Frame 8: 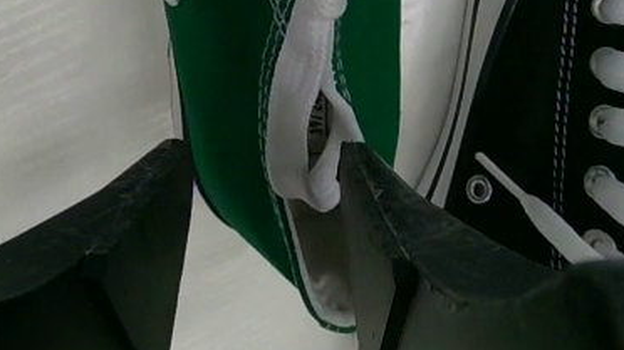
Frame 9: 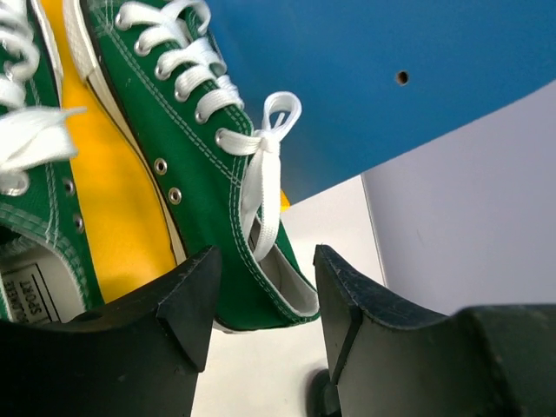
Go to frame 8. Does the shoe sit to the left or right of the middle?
right
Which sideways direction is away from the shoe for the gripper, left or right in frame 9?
right
